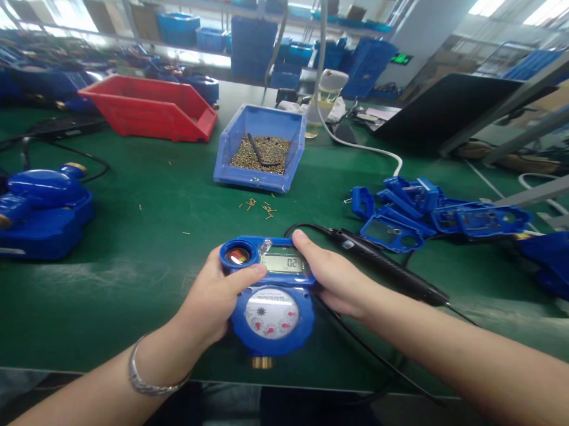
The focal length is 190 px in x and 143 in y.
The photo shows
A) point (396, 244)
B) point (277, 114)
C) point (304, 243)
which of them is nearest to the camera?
point (304, 243)

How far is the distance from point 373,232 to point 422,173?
0.438m

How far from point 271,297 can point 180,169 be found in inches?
15.98

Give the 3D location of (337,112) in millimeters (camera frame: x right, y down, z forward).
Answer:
(189, -501, 739)

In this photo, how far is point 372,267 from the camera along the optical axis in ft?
1.125

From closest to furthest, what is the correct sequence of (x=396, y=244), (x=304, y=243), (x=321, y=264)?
(x=321, y=264) < (x=304, y=243) < (x=396, y=244)

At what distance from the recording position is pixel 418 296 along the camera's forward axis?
0.319 m

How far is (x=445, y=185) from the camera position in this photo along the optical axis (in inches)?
25.63

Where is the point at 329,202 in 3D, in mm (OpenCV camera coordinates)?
(100, -32, 453)

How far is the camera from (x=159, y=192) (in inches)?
14.20

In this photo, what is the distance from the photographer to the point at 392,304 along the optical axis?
0.169m

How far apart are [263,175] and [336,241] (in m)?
0.219

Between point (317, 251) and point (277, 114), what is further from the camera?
point (277, 114)

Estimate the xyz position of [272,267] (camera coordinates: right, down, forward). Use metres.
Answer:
(-0.015, 0.082, 0.213)

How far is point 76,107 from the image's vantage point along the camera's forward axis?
42.9cm

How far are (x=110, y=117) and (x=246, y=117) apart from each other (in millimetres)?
331

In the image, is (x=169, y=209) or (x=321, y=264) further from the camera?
(x=169, y=209)

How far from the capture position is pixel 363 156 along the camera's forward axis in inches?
24.95

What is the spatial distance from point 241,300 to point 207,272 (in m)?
0.051

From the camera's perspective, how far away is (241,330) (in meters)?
0.170

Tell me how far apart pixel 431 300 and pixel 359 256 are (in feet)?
0.393

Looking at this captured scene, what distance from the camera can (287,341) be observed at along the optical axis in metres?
0.178

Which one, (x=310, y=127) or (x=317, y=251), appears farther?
(x=310, y=127)
